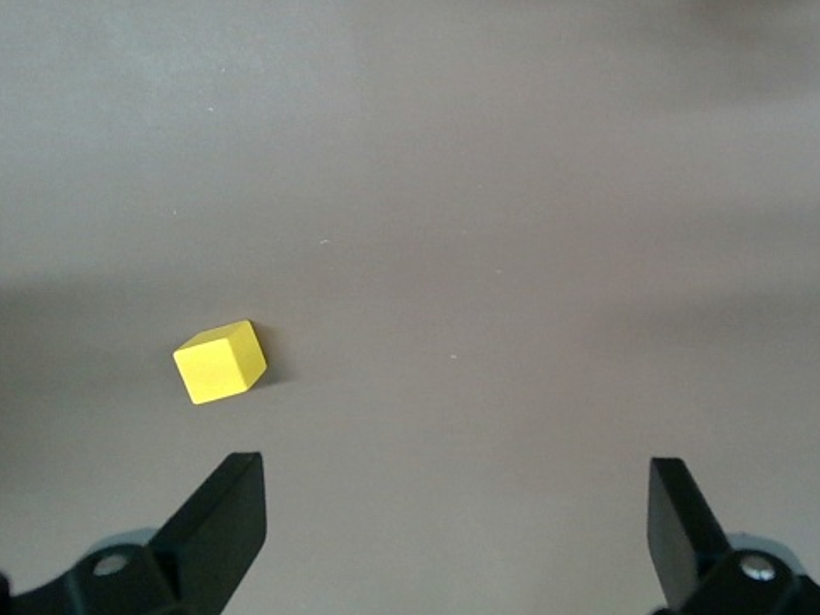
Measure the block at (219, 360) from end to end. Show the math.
True size ~ 6.0 cm
Endpoints: (208, 329), (232, 394)
Size in pixels = sqrt((232 - 208)**2 + (394 - 329)**2) = 69 px
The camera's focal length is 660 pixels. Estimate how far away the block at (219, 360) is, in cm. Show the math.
Depth = focal length * true size / size in pixels = 660 * 6.0 / 69 = 57.4 cm
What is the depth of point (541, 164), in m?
0.549
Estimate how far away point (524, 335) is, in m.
0.579
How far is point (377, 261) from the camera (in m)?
0.567
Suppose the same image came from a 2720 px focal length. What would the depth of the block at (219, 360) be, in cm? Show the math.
Depth = focal length * true size / size in pixels = 2720 * 6.0 / 69 = 236.5 cm
